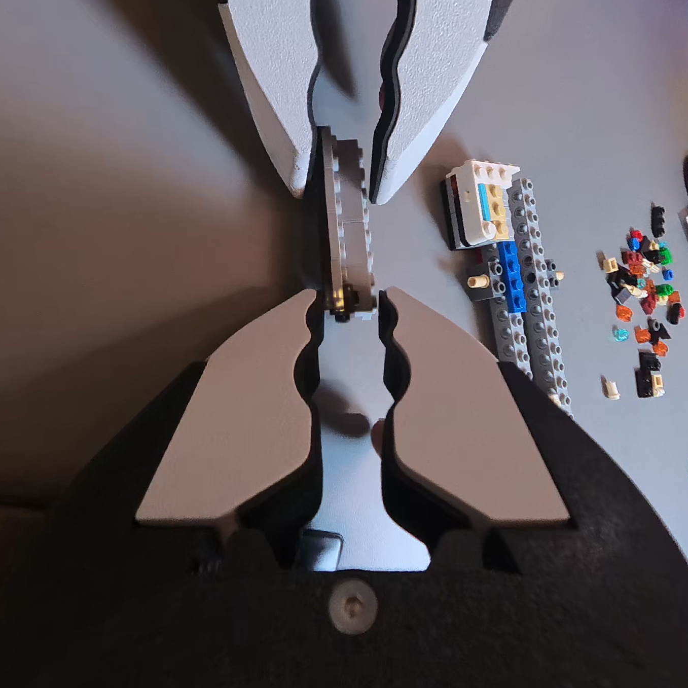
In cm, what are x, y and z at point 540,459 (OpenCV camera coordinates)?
(3.5, 2.0, 7.3)

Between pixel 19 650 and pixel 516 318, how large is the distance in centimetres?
17.8

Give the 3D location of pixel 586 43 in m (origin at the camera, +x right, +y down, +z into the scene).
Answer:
(0.162, -0.200, 0.255)

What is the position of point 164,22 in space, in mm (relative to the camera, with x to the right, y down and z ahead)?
(-58, -105, 128)

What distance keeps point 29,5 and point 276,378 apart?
12.7 cm

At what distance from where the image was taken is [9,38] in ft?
0.36

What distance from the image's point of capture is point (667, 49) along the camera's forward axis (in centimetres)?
31.5

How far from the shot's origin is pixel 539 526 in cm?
6.4

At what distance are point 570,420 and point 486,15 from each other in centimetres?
10.8

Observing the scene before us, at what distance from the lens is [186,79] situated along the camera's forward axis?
13.0cm

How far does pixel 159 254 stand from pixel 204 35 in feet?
0.26

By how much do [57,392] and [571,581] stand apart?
12.1 centimetres

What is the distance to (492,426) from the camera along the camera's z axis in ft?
0.26

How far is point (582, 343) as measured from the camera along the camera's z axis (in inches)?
8.88

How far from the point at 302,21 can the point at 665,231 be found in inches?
12.07

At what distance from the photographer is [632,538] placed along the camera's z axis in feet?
0.20

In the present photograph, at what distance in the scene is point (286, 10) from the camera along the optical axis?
10.1cm

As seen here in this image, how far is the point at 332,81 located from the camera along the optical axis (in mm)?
158
